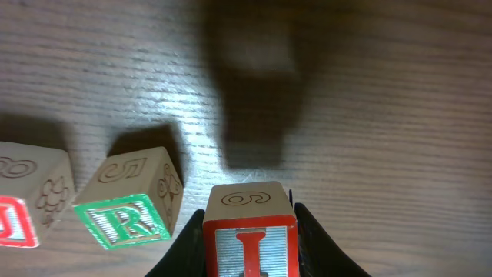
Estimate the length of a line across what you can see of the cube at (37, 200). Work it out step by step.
Actual size ~ 4.2 cm
Endpoints: (37, 146), (37, 245)
Apparent size = 245 - 146 = 99 px
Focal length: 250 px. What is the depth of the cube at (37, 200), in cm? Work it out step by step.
Depth = focal length * actual size / apparent size = 250 * 4.2 / 99 = 10.6 cm
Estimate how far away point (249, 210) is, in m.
0.081
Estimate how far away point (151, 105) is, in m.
0.103
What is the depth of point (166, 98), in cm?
10.2
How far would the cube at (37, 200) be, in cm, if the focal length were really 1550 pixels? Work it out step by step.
Depth = focal length * actual size / apparent size = 1550 * 4.2 / 99 = 65.8 cm
